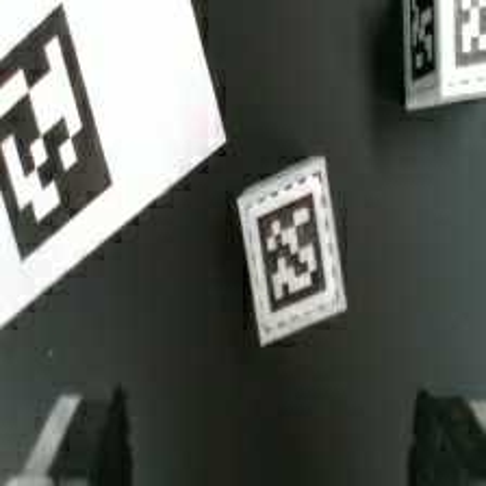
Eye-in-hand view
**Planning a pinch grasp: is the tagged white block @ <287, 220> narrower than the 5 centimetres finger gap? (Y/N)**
Y

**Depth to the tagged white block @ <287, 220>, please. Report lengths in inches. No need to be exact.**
~5 inches

